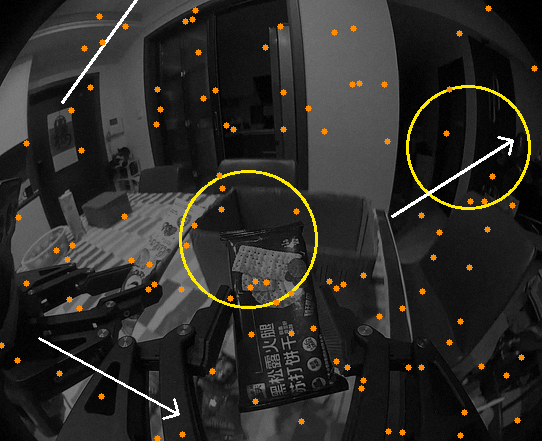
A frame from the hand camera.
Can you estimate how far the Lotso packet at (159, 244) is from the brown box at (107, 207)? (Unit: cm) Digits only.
72.0
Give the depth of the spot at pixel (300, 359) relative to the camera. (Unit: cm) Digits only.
9.4
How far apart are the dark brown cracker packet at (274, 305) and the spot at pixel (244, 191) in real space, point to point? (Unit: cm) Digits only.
28.0
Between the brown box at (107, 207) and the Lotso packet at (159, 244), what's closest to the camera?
Lotso packet
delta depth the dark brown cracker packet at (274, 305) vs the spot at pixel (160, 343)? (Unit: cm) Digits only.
4.6
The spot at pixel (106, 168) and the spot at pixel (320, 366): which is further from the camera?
spot at pixel (106, 168)
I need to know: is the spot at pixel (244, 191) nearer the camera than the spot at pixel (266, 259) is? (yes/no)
No.
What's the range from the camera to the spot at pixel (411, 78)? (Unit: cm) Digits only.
232.9
